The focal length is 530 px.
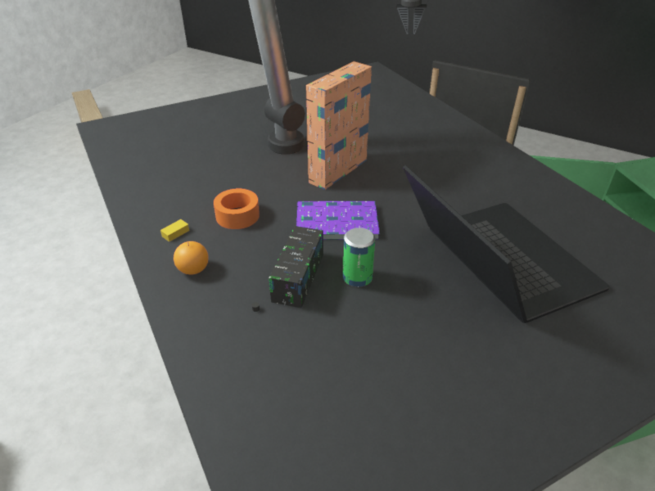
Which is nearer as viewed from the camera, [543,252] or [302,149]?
[543,252]

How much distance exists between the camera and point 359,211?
1.375 meters

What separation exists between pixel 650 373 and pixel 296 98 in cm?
141.6

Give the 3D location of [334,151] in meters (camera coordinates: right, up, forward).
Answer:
(0.019, 0.254, 1.444)

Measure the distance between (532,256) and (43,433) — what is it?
1.737 m

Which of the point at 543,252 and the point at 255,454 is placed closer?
the point at 255,454

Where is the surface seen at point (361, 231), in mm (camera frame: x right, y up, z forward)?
(73, 29, 1141)

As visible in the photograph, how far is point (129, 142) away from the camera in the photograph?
5.539 ft

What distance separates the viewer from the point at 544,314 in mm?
1115

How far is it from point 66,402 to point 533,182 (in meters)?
1.795

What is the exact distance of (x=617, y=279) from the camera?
1.207 m

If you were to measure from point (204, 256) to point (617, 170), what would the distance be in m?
1.606

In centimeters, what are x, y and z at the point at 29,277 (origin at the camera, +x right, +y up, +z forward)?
(-140.4, -14.8, 250.8)

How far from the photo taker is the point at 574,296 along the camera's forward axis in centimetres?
114.8

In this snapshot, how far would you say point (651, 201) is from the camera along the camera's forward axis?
2.027m

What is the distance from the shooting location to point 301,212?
4.501ft

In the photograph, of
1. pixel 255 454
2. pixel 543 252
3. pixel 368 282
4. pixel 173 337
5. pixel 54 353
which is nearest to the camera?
pixel 255 454

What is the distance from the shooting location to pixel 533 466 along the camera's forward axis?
34.06 inches

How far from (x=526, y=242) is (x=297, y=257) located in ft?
1.846

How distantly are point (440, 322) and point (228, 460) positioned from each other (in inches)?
19.66

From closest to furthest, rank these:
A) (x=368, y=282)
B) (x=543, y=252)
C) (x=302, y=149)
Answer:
(x=368, y=282), (x=543, y=252), (x=302, y=149)

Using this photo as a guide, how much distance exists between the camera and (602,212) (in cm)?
140.5
